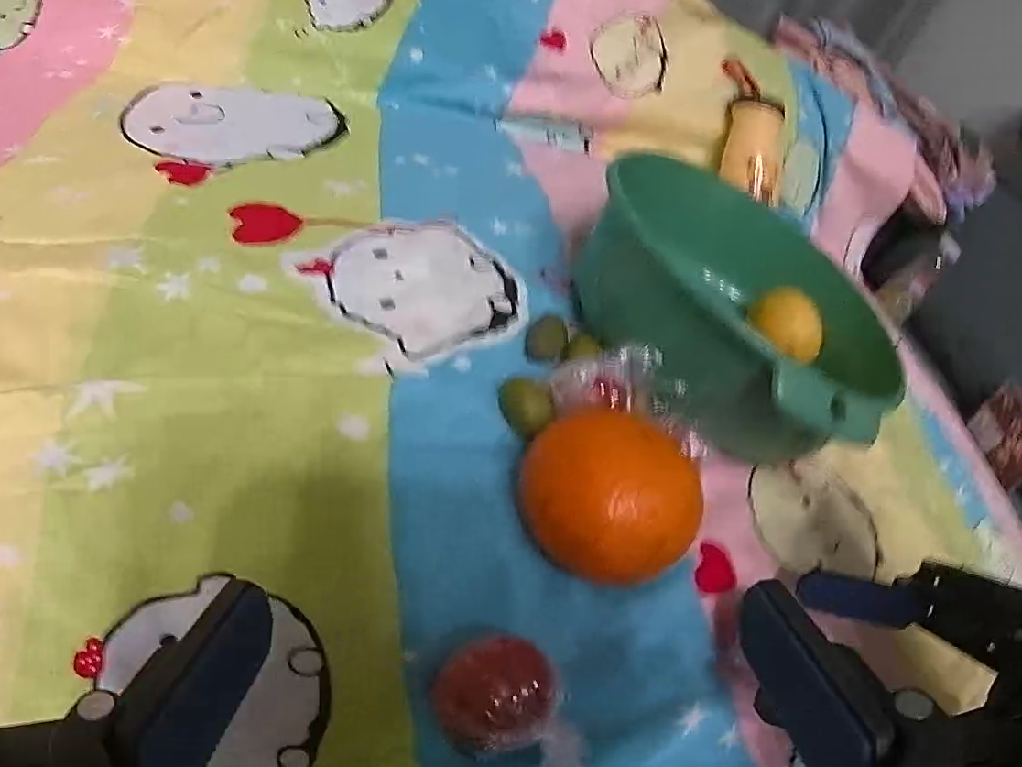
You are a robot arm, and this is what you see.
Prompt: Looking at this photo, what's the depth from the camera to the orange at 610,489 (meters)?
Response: Roughly 0.172m from the viewpoint.

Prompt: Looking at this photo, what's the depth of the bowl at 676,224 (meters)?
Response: Roughly 0.351m from the viewpoint.

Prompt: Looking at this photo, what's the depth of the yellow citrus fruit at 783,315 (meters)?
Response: Roughly 0.323m from the viewpoint.

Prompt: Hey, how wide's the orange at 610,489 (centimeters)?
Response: Roughly 6.3cm.

